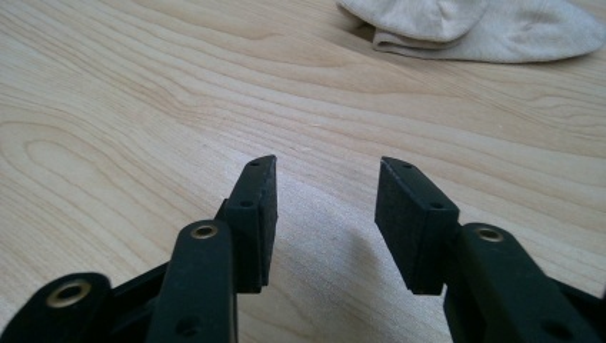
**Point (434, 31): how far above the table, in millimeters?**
Its height is 16 mm.

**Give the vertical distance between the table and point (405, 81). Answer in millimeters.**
It's 0 mm up.

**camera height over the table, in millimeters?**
The camera is at 112 mm.

